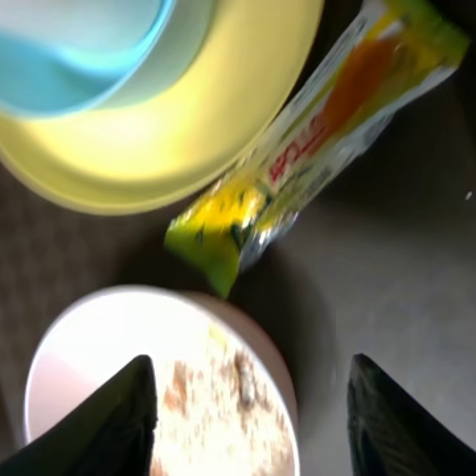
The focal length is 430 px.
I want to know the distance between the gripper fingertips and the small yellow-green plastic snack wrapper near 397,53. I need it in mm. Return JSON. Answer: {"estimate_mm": 128}
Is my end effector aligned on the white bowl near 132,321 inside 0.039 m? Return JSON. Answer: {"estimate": false}
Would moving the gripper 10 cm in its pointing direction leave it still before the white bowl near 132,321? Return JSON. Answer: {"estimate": false}
